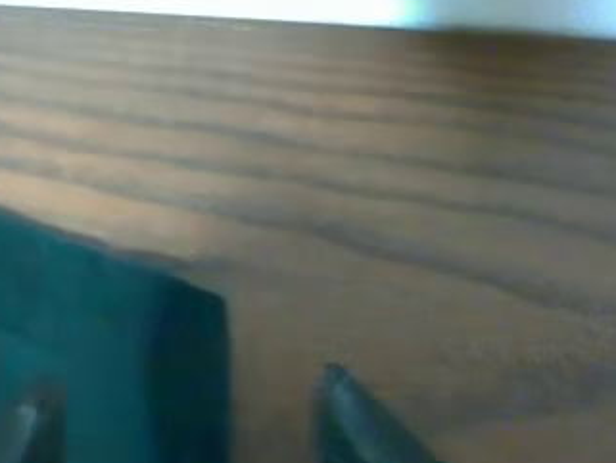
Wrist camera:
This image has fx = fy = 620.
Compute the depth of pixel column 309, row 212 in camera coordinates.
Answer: About 14.4cm.
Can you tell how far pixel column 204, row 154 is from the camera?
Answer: The depth is 14.7cm.
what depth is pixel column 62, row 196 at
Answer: I'd say 14.3cm.
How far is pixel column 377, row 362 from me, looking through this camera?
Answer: I'd say 13.5cm.
